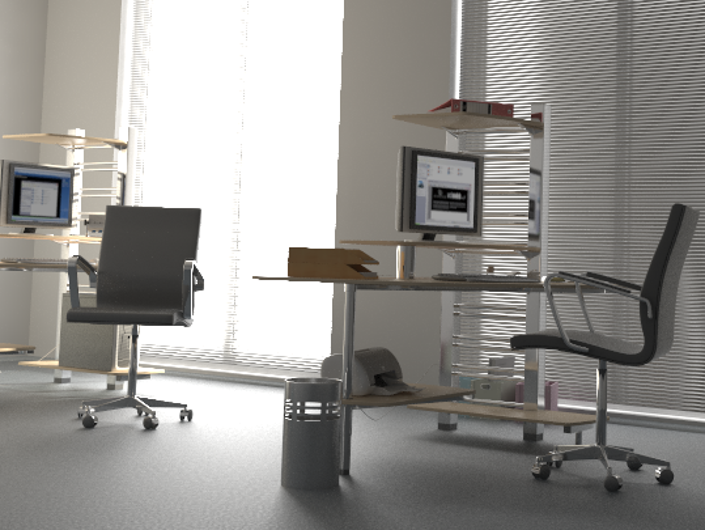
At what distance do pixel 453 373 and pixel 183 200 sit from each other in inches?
125

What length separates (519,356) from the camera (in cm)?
646

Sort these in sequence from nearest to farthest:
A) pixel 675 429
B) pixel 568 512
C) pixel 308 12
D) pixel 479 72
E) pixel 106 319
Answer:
1. pixel 568 512
2. pixel 106 319
3. pixel 675 429
4. pixel 479 72
5. pixel 308 12

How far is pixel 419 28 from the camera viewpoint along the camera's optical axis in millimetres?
6818

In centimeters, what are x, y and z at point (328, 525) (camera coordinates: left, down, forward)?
(7, 79, 361)

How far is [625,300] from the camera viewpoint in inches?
240

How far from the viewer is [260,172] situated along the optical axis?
778 cm

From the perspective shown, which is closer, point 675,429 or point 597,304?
point 675,429

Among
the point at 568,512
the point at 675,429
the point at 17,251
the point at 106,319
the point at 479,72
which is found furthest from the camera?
the point at 17,251

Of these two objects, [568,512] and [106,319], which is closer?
[568,512]

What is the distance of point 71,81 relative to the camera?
865 centimetres

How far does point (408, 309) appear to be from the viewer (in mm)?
6831

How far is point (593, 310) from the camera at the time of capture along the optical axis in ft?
20.3

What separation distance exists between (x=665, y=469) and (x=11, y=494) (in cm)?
233

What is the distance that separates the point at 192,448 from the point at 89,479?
0.77 metres

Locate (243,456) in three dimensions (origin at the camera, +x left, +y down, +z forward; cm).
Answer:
(43, 77, 482)

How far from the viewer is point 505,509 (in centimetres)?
387

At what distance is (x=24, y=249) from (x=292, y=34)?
8.84 feet

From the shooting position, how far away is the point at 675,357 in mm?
5924

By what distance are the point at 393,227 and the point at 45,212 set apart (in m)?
2.02

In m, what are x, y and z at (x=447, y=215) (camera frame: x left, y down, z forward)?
(-0.43, -0.22, 5.22)

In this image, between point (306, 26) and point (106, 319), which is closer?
point (106, 319)

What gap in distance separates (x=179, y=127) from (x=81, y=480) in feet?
13.9
